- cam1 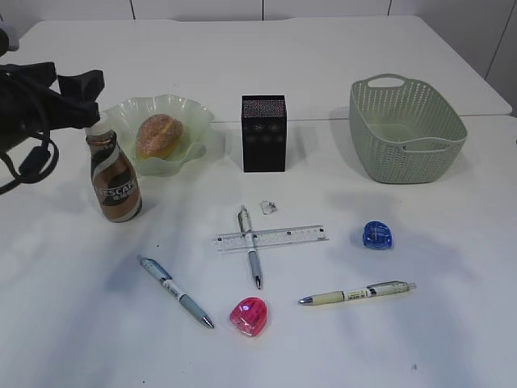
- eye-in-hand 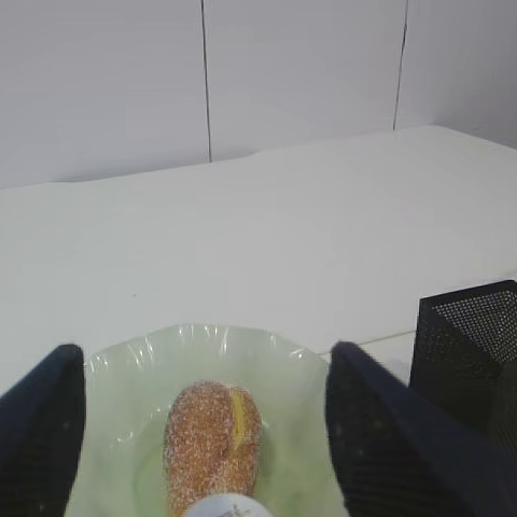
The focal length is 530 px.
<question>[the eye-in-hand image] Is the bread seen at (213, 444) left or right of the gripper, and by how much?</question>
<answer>0.7 cm to the right</answer>
